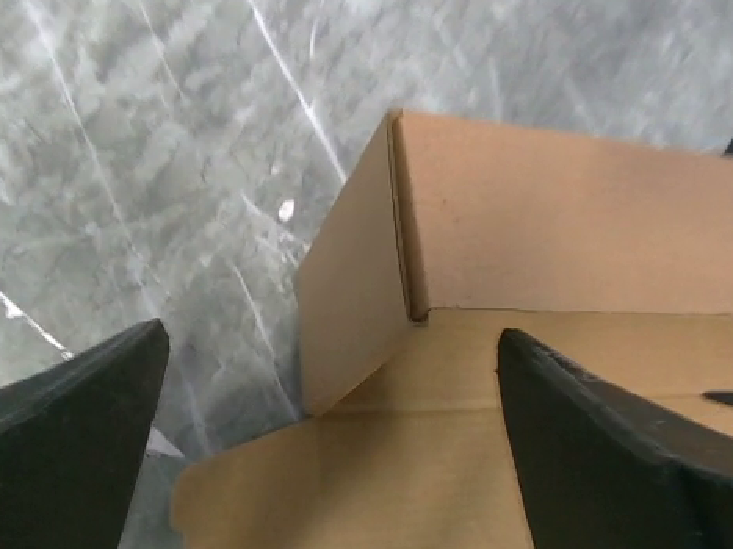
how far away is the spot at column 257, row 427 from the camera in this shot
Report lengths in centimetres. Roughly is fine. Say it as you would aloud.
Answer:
Twenty centimetres
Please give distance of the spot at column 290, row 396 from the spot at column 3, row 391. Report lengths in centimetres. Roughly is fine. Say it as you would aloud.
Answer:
Eleven centimetres
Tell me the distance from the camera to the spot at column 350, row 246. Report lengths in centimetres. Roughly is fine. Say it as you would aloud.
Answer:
Sixteen centimetres
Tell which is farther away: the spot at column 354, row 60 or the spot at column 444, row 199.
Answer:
The spot at column 354, row 60
